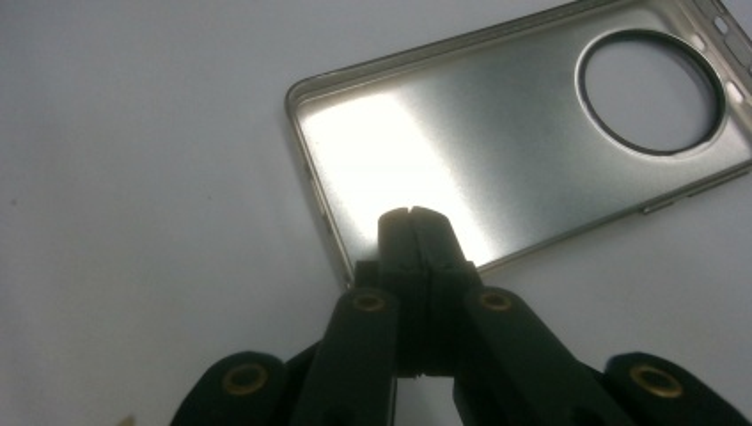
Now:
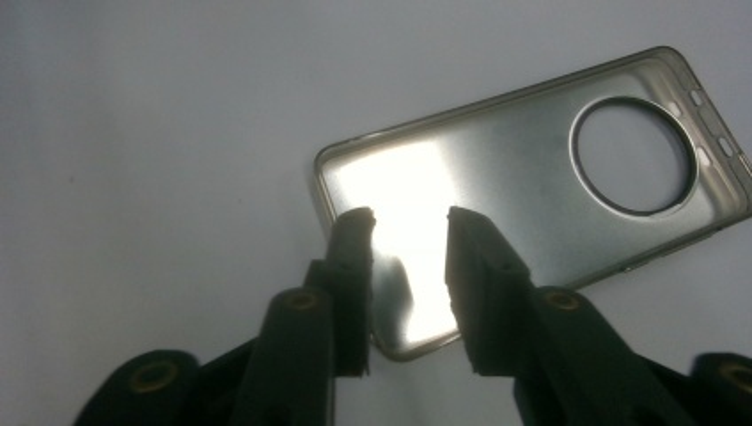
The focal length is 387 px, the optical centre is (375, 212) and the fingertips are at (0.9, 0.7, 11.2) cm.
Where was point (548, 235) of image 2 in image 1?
[554, 177]
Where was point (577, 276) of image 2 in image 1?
[589, 218]
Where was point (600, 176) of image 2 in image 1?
[612, 114]
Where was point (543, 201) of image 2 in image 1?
[546, 141]
